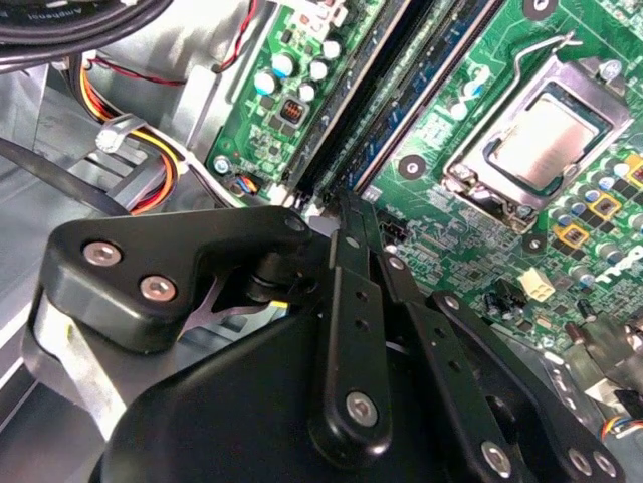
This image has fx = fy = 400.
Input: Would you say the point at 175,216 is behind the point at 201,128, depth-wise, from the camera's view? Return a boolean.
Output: False
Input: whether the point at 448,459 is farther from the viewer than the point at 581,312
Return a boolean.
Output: False
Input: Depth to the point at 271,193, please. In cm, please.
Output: 18.8 cm
